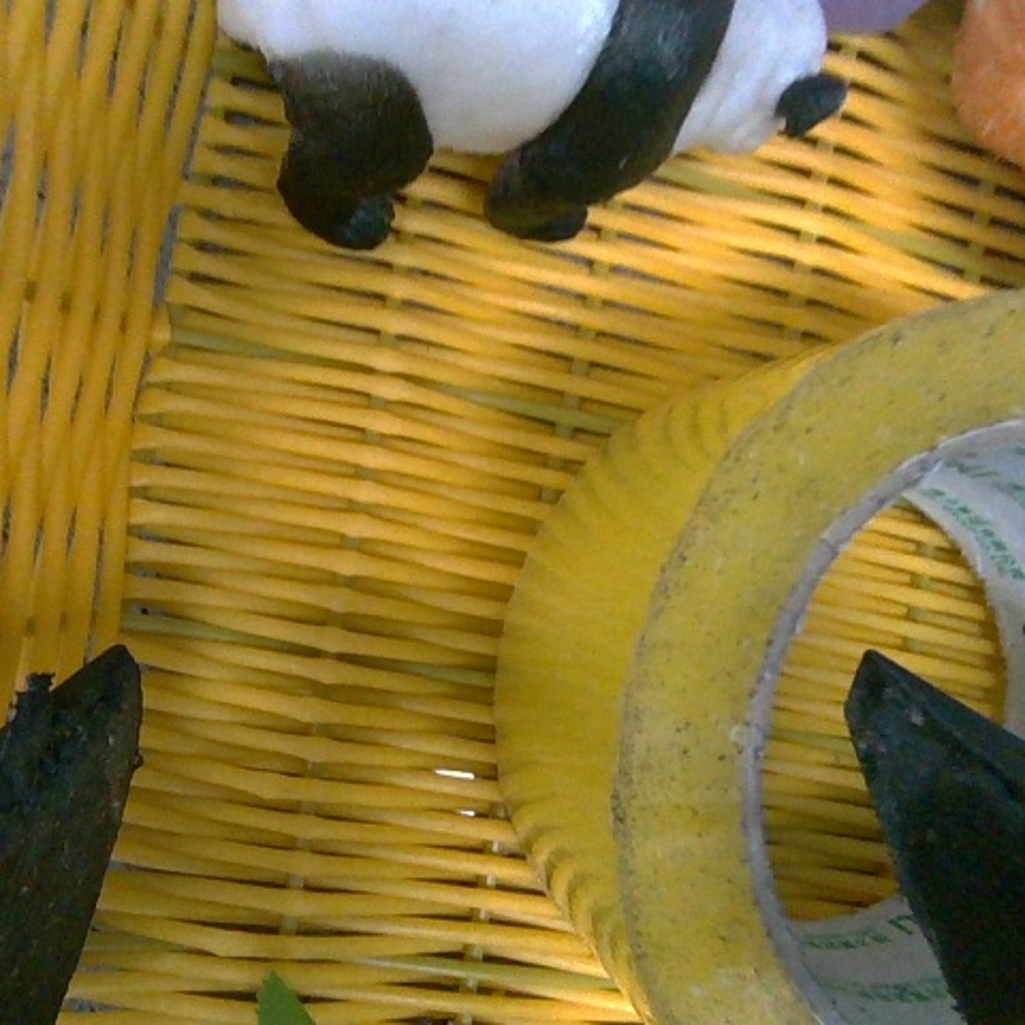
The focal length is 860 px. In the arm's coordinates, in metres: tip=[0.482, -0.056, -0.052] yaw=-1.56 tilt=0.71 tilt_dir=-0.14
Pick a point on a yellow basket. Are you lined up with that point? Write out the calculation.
Yellow basket: pixel (274, 460)
Spot straight below the gripper: (441, 680)
Error right in the picture ≈ -0.028 m
Error up in the picture ≈ 0.033 m
Picture right, in the arm's axes = (cos(yaw), sin(yaw)) = (cos(-1.56), sin(-1.56)) = (0.011, -1.000)
Picture up, in the arm's axes = (-sin(yaw), cos(yaw)) = (1.000, 0.011)
Move = error right · picture right + error up · picture up = -0.028 · (0.011, -1.000) + 0.033 · (1.000, 0.011) = (0.033, 0.028) m
Goal = tip + move = (0.482, -0.056) + (0.033, 0.028) = (0.515, -0.028) m
Distance to move = √(0.033² + 0.028²) = 0.043 m
Lined up (within 0.02 m)? 0.043 ≥ 0.02, so no
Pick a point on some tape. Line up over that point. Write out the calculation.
Tape: pixel (677, 564)
Spot straight below the gripper: (441, 680)
Error right in the picture ≈ 0.015 m
Error up in the picture ≈ 0.012 m
Picture right, in the arm's axes = (cos(yaw), sin(yaw)) = (cos(-1.56), sin(-1.56)) = (0.011, -1.000)
Picture up, in the arm's axes = (-sin(yaw), cos(yaw)) = (1.000, 0.011)
Move = error right · picture right + error up · picture up = 0.015 · (0.011, -1.000) + 0.012 · (1.000, 0.011) = (0.012, -0.015) m
Goal = tip + move = (0.482, -0.056) + (0.012, -0.015) = (0.494, -0.071) m
Distance to move = √(0.012² + (-0.015)²) = 0.019 m
Already lined up (within 0.02 m)? 0.019 < 0.02, so yes
